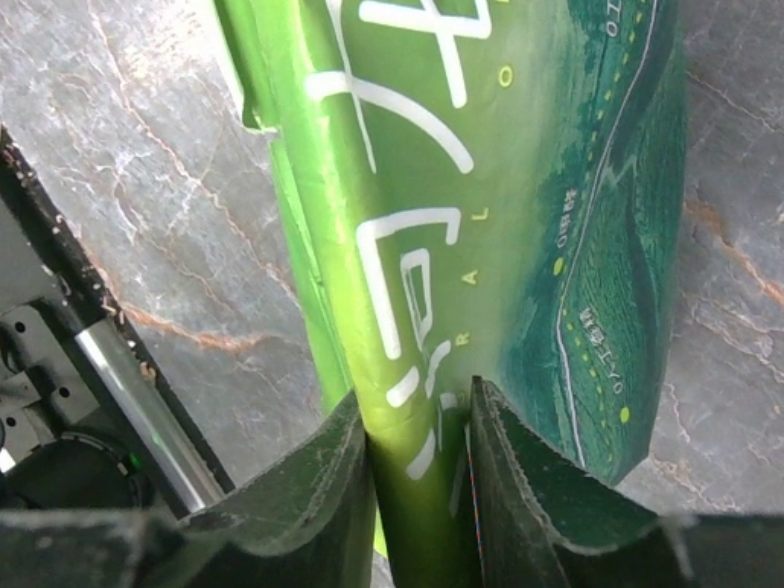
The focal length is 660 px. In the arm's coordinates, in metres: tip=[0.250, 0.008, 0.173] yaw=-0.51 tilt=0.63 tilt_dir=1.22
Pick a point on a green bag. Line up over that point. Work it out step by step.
Green bag: pixel (462, 75)
Spot straight below the gripper: (425, 394)
Offset right in the image ~ 0.009 m
Offset up in the image ~ 0.067 m
Image right, in the arm's axes = (cos(yaw), sin(yaw)) = (cos(-0.51), sin(-0.51)) = (0.873, -0.488)
Image up, in the arm's axes = (-sin(yaw), cos(yaw)) = (0.488, 0.873)
Move = offset right * image right + offset up * image up = 0.009 * (0.873, -0.488) + 0.067 * (0.488, 0.873) = (0.041, 0.054) m
Goal = tip + move = (0.250, 0.008) + (0.041, 0.054) = (0.291, 0.062) m
Distance to move = sqrt(0.041**2 + 0.054**2) = 0.068 m
Lined up already (within 0.02 m)? 0.068 >= 0.02, so no
